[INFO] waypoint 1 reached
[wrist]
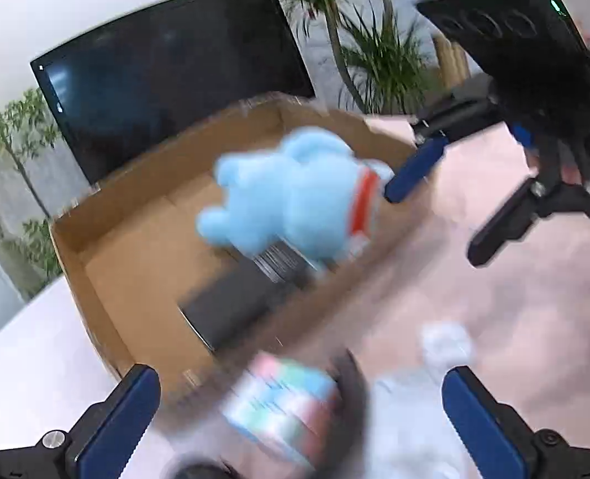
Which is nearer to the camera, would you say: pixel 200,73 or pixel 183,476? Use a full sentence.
The nearer to the camera, of pixel 200,73 and pixel 183,476, is pixel 183,476.
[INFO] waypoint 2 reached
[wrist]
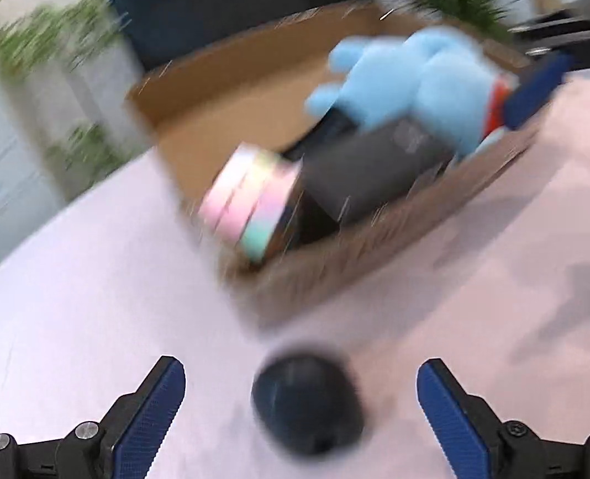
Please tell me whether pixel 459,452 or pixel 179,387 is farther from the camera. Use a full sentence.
Measured from the camera, the farther of pixel 459,452 and pixel 179,387 is pixel 179,387.
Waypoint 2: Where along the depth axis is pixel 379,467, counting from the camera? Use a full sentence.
The depth of pixel 379,467 is 17.2 cm.
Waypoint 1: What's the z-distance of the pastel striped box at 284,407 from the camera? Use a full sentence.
The pastel striped box at 284,407 is at a depth of 18.9 cm.
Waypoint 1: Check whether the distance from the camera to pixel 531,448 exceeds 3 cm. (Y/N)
Y
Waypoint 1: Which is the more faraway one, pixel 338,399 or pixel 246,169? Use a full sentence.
Between pixel 246,169 and pixel 338,399, the one that lies farther from the camera is pixel 246,169.
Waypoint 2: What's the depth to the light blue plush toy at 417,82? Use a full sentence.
Looking through the camera, the light blue plush toy at 417,82 is about 32.1 cm away.
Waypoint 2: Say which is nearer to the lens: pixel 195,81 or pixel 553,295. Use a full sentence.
Of pixel 553,295 and pixel 195,81, the one nearer the lens is pixel 553,295.
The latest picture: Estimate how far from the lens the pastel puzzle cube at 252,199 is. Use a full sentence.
Relative to the camera, the pastel puzzle cube at 252,199 sits at a depth of 25.2 cm.
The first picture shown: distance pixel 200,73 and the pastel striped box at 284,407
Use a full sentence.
The distance separating pixel 200,73 and the pastel striped box at 284,407 is roughly 153.8 cm.
